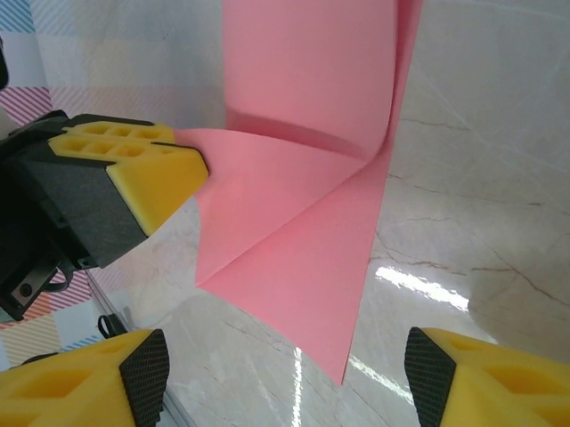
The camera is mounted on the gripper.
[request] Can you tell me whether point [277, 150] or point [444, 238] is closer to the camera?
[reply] point [444, 238]
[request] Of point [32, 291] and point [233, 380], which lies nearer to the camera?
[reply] point [32, 291]
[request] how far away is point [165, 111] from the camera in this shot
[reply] roughly 0.228 metres
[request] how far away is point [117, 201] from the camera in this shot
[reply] roughly 0.142 metres
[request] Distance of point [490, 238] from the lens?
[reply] roughly 0.088 metres
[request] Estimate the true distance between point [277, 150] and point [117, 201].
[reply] roughly 0.068 metres
